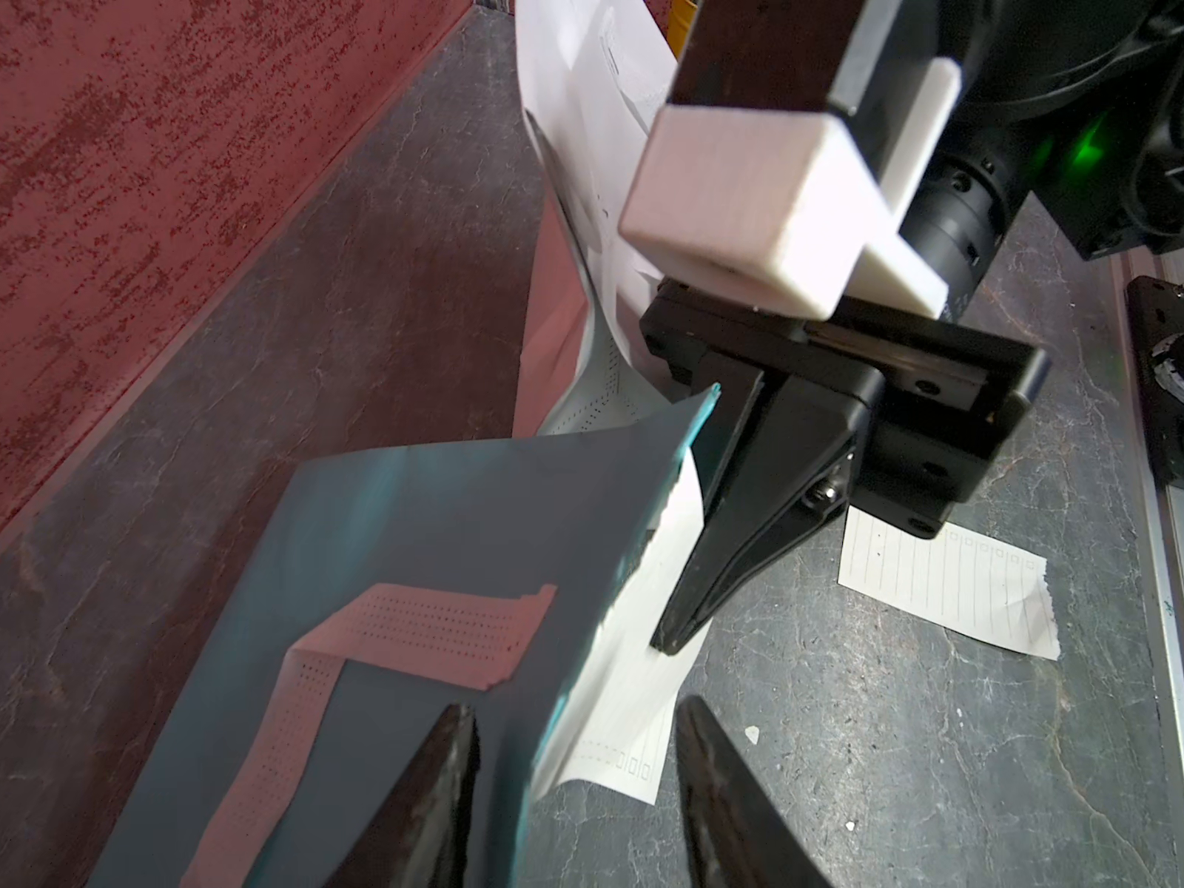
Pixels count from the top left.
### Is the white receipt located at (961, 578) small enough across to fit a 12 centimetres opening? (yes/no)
Yes.

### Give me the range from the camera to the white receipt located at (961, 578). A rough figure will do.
Roughly 34 centimetres.

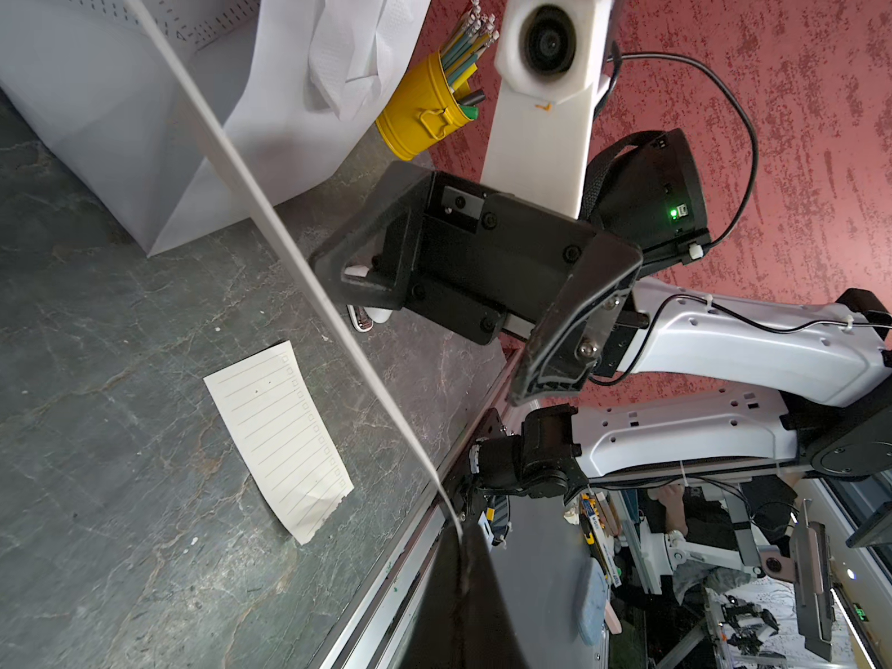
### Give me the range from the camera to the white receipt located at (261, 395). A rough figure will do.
Roughly 29 centimetres.

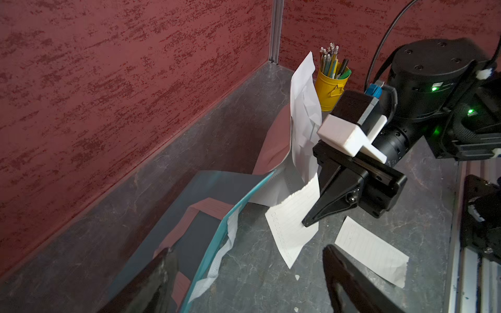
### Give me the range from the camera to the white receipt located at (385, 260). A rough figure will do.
Roughly 37 centimetres.

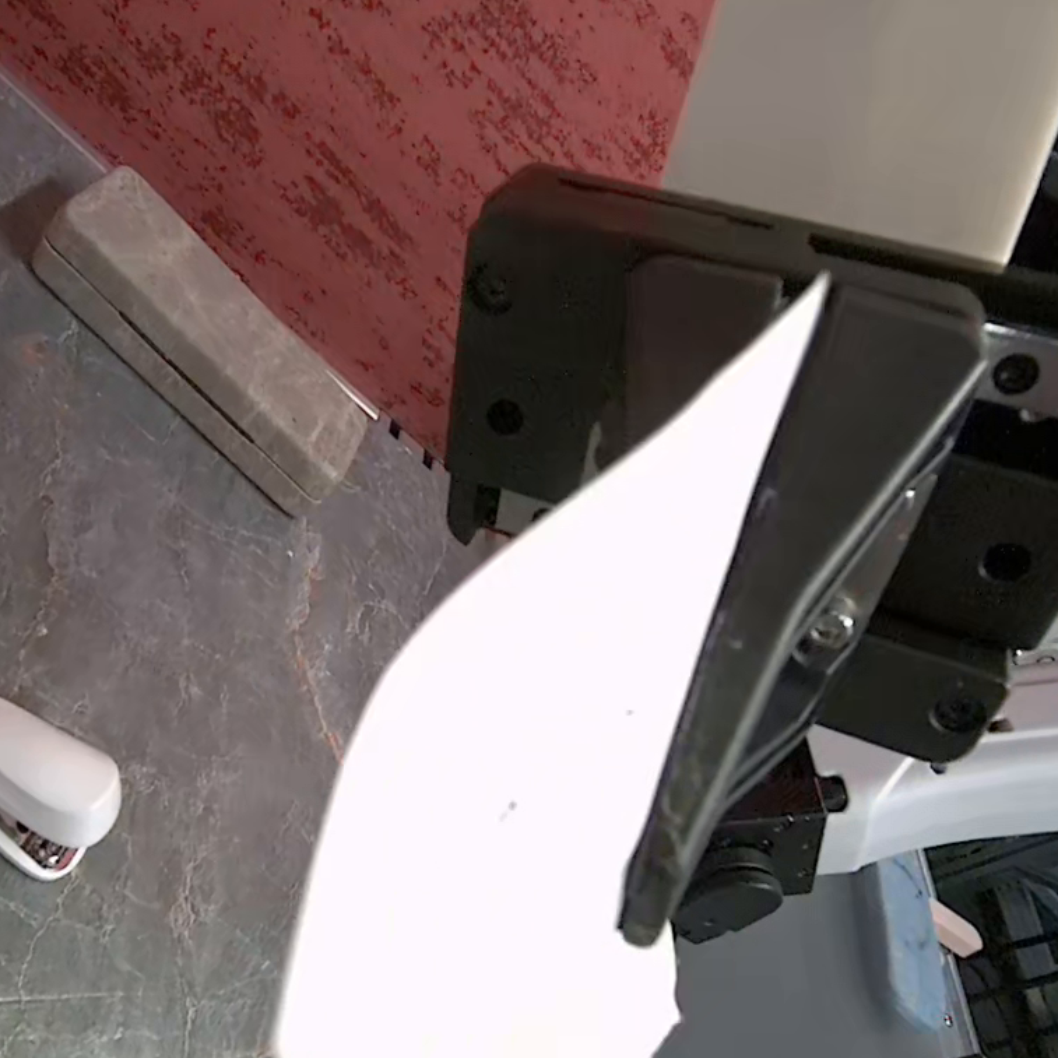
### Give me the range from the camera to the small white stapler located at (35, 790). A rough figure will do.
Roughly 27 centimetres.

